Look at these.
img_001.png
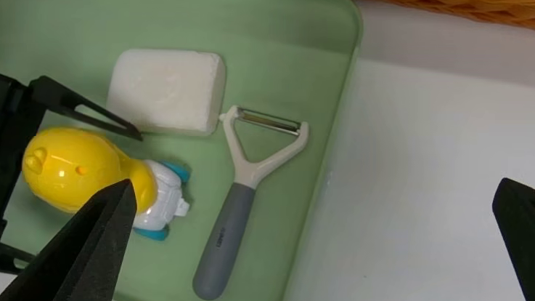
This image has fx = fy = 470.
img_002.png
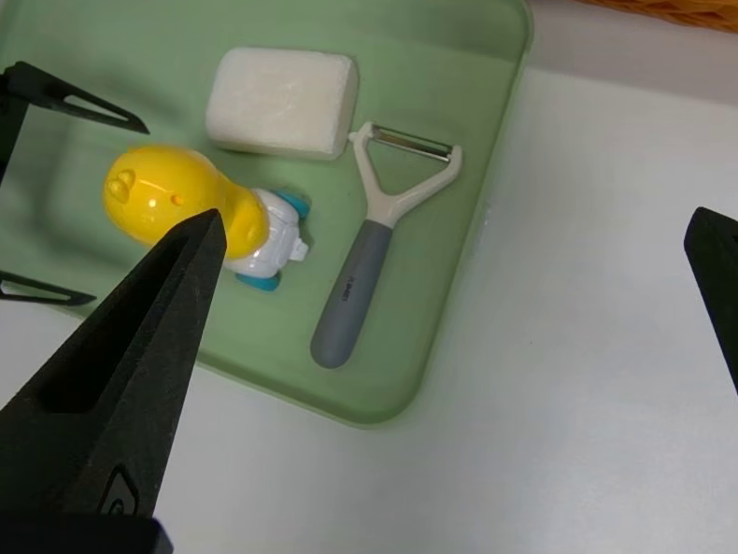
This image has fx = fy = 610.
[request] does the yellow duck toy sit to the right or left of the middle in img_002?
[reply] Left.
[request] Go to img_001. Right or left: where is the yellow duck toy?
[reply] Left.
